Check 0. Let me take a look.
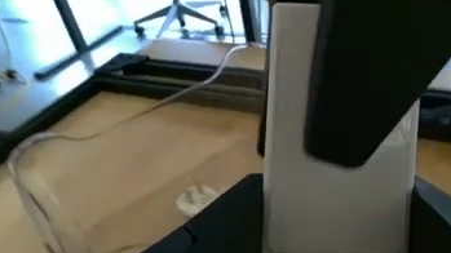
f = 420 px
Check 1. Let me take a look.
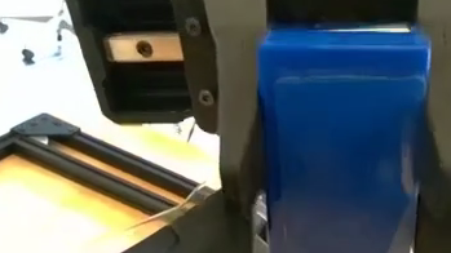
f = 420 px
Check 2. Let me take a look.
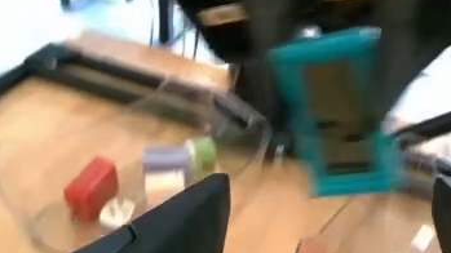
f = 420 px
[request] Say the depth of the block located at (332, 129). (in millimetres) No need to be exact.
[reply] It's about 154 millimeters away.
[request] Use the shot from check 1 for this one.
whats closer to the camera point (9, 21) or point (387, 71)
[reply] Point (387, 71) is in front.
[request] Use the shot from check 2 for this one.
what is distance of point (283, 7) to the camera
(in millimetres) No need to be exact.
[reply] The depth is 176 millimeters.
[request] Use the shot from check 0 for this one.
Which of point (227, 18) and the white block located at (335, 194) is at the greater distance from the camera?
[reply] Point (227, 18).
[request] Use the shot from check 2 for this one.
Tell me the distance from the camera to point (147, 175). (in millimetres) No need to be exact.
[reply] Depth: 501 millimeters.
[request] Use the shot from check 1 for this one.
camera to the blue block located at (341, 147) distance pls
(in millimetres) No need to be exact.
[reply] It's about 87 millimeters away.
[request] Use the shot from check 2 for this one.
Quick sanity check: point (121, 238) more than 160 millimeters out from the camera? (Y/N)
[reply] N
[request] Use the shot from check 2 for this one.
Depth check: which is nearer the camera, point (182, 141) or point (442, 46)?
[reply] That would be point (442, 46).
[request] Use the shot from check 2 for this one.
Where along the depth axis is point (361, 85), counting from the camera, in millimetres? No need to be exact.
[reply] 143 millimeters or so.
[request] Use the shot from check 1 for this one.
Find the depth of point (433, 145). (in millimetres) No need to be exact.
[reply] I'd estimate 77 millimeters.
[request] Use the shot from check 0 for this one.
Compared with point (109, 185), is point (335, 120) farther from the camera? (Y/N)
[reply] N
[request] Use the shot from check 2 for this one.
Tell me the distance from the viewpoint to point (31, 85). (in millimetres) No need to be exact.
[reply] 691 millimeters or so.
